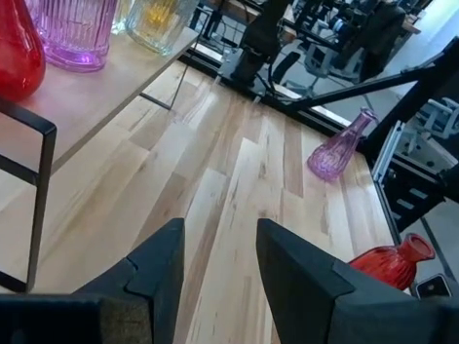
* **hand move to the red vase at <387, 262>:** right: 0.228m, then down: 0.177m, then forward: 0.236m
